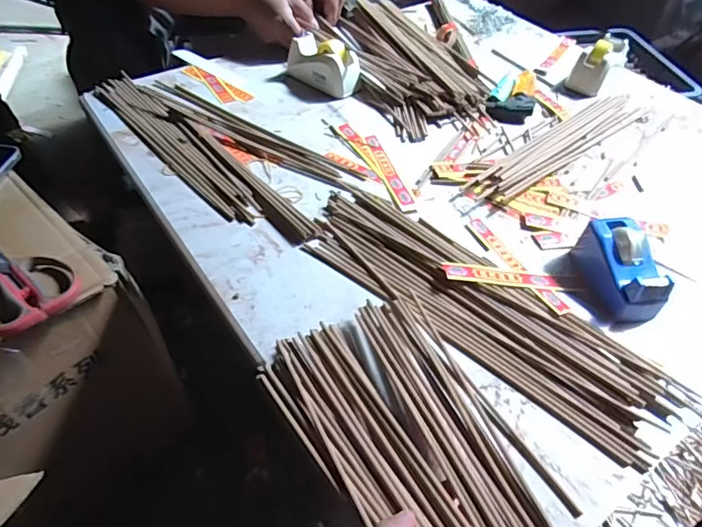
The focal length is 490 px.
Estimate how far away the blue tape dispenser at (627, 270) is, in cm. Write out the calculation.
Opposite edges: (590, 220), (650, 320)
Actual size: about 11.7 cm
Size in the image = sqrt((650 - 590)^2 + (320 - 220)^2) = 117 px
Depth = focal length * actual size / size in the image = 490 * 11.7 / 117 = 49.0 cm
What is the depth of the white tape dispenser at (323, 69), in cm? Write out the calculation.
Opposite edges: (290, 46), (358, 80)
Actual size: about 11.6 cm
Size in the image = sqrt((358 - 290)^2 + (80 - 46)^2) = 76 px
Depth = focal length * actual size / size in the image = 490 * 11.6 / 76 = 74.8 cm
